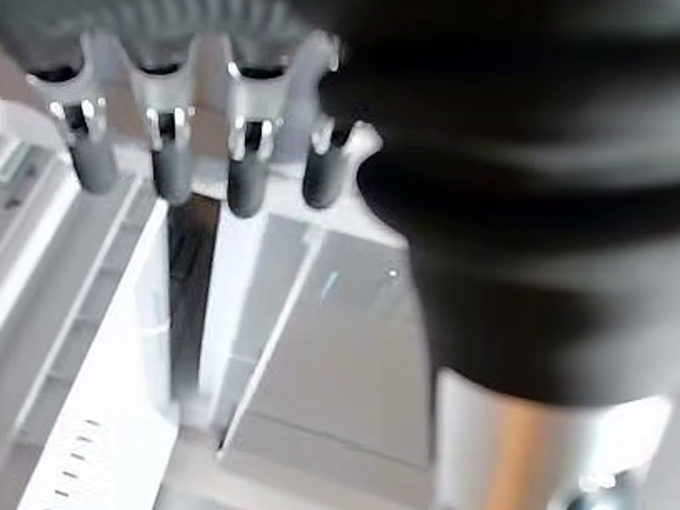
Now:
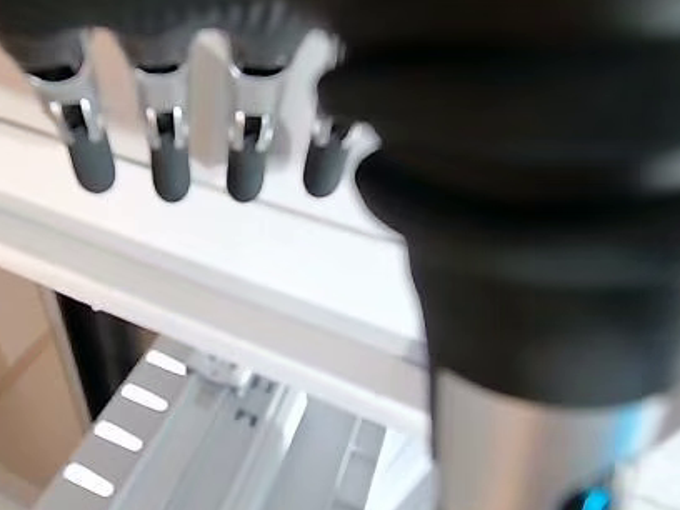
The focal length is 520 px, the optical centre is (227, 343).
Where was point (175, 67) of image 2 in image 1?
on the gripper
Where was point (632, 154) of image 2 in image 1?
on the gripper
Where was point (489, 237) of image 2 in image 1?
on the gripper
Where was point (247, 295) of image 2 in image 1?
out of view
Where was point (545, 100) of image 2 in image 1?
on the gripper
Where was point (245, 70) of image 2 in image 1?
on the gripper
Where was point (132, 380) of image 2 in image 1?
out of view
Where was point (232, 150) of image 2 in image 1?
on the gripper
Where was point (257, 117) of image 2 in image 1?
on the gripper
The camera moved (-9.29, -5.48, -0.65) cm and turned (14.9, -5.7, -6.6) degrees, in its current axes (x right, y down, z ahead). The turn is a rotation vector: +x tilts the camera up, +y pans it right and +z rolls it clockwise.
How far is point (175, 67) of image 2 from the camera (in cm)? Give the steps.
In image 1: it moves with the camera, so can't triangulate
Depth ≈ 12.9 cm
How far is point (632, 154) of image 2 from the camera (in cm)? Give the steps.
In image 1: it moves with the camera, so can't triangulate
Depth ≈ 4.7 cm
